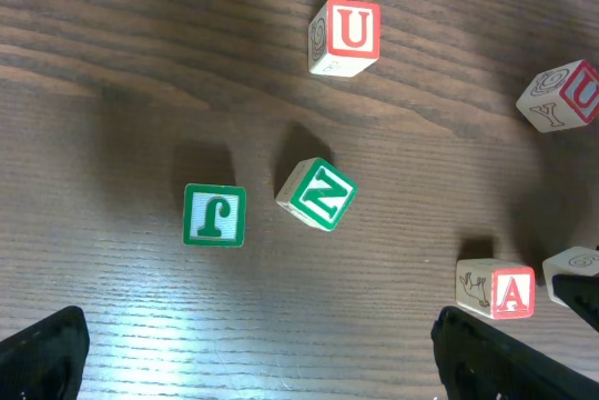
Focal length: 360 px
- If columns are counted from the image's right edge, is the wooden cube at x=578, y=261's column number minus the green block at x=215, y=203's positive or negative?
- Negative
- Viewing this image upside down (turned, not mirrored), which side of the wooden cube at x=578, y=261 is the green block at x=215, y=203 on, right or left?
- Right
